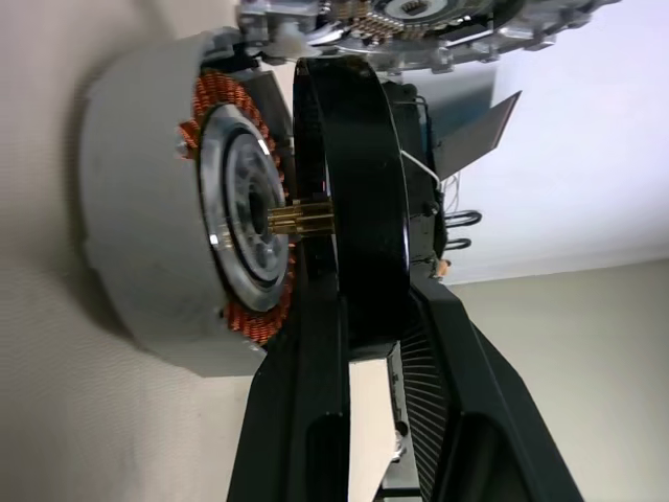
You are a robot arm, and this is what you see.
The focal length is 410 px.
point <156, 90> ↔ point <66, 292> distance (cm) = 4.5
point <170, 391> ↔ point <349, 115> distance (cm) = 8.6
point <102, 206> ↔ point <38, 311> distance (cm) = 2.3
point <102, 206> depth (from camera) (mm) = 83
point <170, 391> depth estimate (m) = 0.112
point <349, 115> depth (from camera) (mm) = 85
